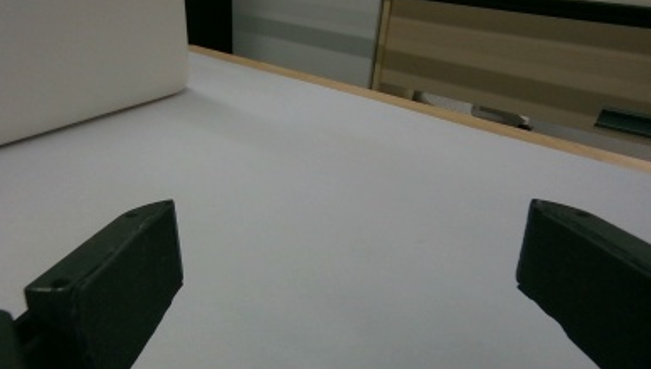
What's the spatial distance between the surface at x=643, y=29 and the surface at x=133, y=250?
Approx. 145.6 cm
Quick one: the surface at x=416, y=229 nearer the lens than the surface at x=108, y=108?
Yes
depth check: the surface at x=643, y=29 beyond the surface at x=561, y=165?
Yes
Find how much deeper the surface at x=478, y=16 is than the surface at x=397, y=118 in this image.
Approx. 85.8 cm
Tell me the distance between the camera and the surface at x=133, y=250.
Approx. 7.3 cm
